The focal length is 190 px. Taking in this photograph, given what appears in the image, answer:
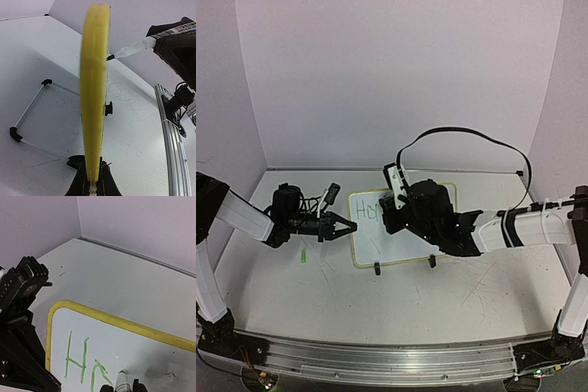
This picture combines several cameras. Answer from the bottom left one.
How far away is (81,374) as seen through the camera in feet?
0.51

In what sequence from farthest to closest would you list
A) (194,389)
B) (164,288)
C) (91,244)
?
(91,244), (164,288), (194,389)

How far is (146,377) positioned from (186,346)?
0.126ft

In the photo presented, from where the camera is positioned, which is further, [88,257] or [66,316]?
[88,257]

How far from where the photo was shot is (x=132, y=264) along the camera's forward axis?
1.821ft

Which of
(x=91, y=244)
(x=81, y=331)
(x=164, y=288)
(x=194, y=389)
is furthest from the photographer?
(x=91, y=244)

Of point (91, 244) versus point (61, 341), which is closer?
point (61, 341)

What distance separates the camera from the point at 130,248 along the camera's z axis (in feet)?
2.12

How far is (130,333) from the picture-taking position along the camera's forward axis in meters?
0.13

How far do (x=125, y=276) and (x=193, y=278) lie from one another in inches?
7.58

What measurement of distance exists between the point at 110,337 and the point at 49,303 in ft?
1.15

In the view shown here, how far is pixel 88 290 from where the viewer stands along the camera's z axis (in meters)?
0.48

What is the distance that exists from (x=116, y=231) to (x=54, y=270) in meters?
0.26

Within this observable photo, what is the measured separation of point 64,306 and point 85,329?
0.084 ft

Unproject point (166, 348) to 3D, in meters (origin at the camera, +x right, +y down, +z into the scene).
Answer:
(0.044, 0.036, 0.116)

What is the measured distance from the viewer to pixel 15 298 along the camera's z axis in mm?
162

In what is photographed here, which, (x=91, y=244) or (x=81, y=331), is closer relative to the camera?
(x=81, y=331)

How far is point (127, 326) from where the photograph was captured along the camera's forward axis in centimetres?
12.8

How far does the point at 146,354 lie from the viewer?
124mm

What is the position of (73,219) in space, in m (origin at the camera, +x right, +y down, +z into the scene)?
(-0.102, -0.297, 0.722)

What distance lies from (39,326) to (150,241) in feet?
1.35

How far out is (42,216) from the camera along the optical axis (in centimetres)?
61.2

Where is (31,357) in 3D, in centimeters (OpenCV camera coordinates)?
(-6.7, 6.2, 17.6)
